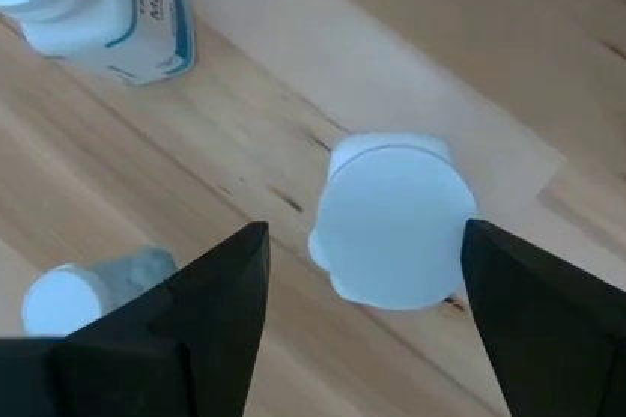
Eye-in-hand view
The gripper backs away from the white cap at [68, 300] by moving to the right.
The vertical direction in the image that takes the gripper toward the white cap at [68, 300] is down.
